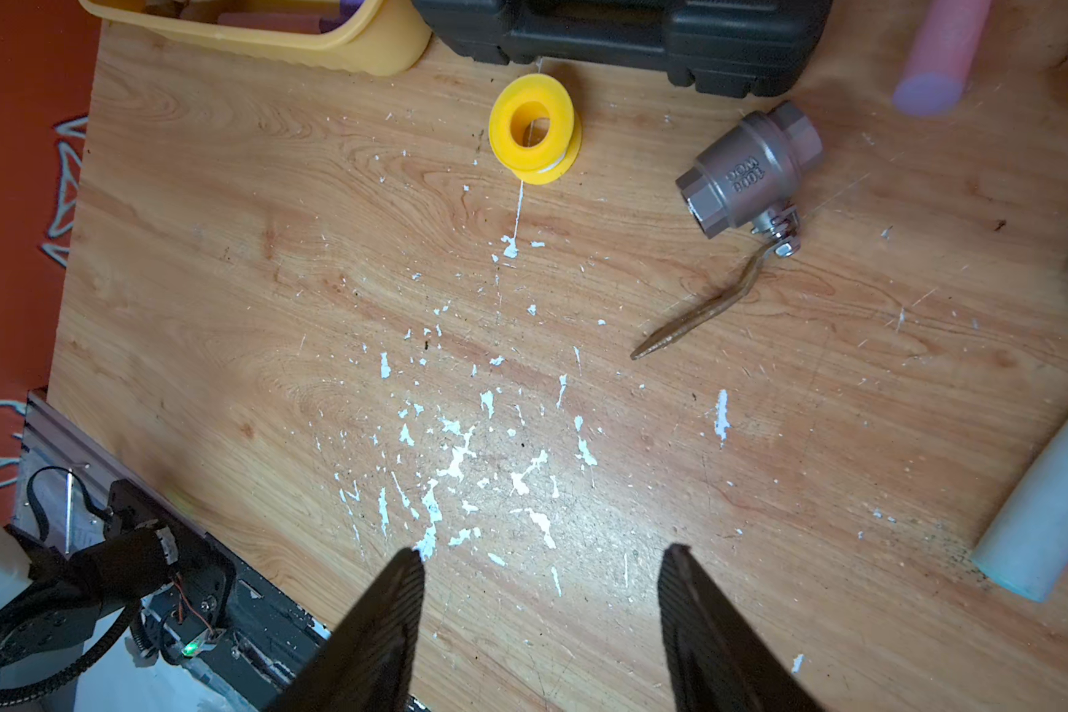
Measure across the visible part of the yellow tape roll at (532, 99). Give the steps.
Real size: about 5.8 cm
Edges: (491, 147), (575, 113)
Size in pixels = sqrt((575 - 491)^2 + (147 - 113)^2) = 91 px
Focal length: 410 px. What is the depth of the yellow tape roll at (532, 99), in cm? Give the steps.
Distance = focal length * real size / size in pixels = 410 * 5.8 / 91 = 26.1 cm
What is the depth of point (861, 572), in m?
0.231
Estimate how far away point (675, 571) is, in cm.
8.4
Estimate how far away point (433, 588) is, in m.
0.327
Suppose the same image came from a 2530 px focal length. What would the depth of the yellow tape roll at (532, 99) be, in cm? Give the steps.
Distance = focal length * real size / size in pixels = 2530 * 5.8 / 91 = 161.3 cm
